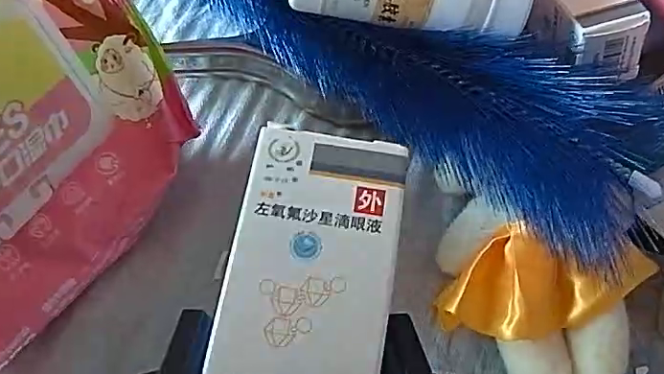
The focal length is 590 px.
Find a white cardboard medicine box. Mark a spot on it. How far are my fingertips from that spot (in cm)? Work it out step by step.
Where the fingertips would meet: at (294, 342), depth ≈ 12.9 cm
White cardboard medicine box: at (306, 279), depth ≈ 10.6 cm
Ahead = object depth − fingertip depth = 10.6 − 12.9 = -2.3 cm
Right of the fingertips ≈ 0.2 cm
Down from the fingertips ≈ -1.8 cm
Straight-line distance = √(ahead² + right² + down²) = √((-2.3)² + 0.2² + (-1.8)²) = 2.9 cm
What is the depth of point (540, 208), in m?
0.171
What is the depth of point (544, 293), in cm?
17.1
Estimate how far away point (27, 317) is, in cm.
17.9
